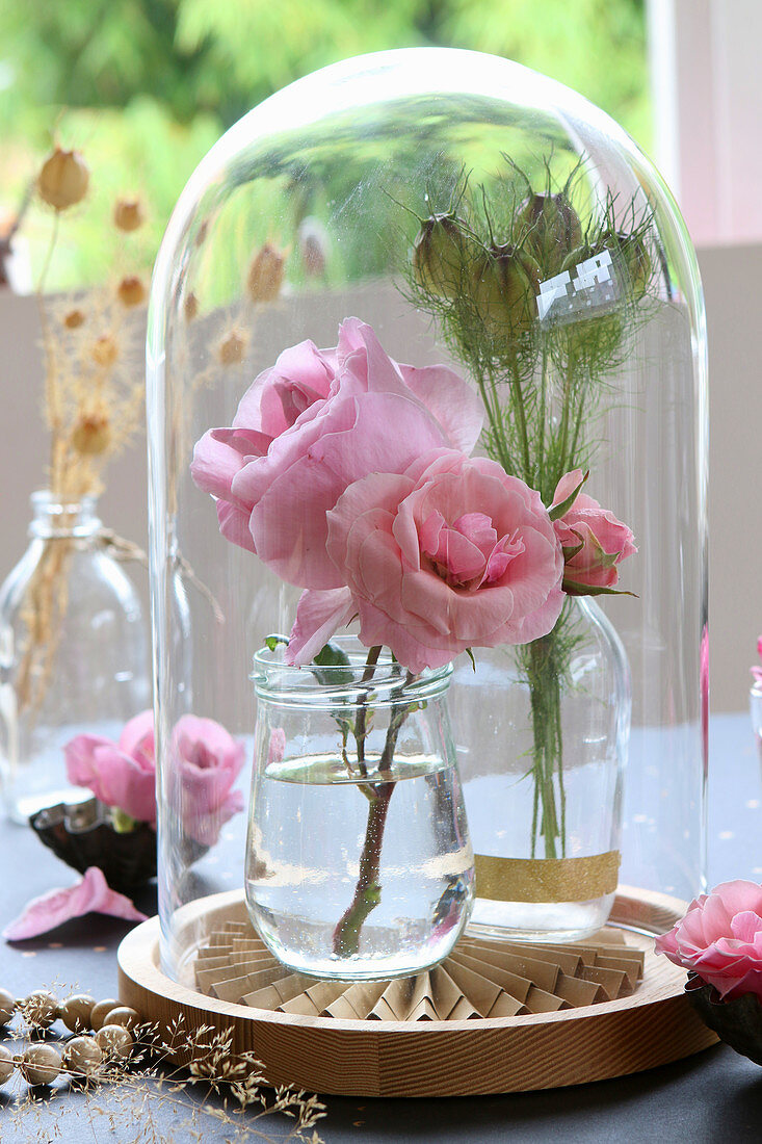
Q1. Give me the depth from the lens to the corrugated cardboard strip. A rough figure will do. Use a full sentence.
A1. The depth at the corrugated cardboard strip is 633 mm.

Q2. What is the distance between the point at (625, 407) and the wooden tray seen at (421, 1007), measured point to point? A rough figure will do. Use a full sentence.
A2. From the point at (625, 407) to the wooden tray seen at (421, 1007) it is 222 mm.

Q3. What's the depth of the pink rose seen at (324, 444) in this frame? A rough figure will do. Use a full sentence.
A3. Measured from the camera, the pink rose seen at (324, 444) is 593 mm away.

